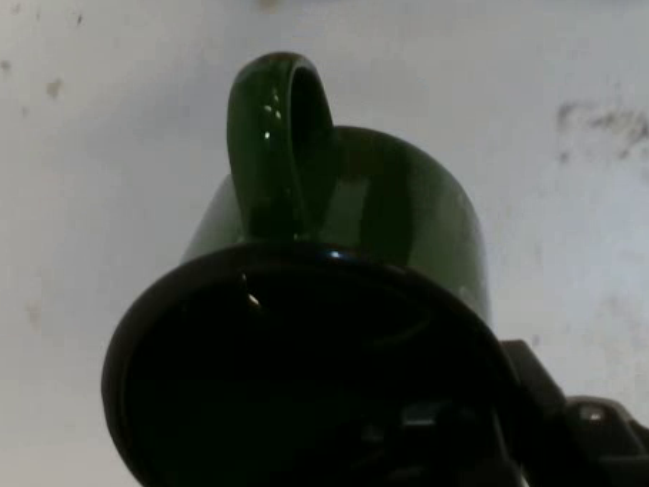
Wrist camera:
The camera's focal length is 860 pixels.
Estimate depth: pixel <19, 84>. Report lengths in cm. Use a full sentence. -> From the viewpoint of this photo, pixel <19, 84> is 39.5 cm away.
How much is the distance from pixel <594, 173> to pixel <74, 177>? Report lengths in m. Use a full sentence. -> The distance separating pixel <594, 173> and pixel <74, 177> is roughly 0.217 m.
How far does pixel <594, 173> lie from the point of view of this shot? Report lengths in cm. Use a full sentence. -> Pixel <594, 173> has a depth from the camera of 32.9 cm.
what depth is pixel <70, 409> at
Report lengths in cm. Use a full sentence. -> In this image, the depth of pixel <70, 409> is roughly 36.4 cm.
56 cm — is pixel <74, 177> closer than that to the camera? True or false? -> True.
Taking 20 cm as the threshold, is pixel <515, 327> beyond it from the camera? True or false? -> True.
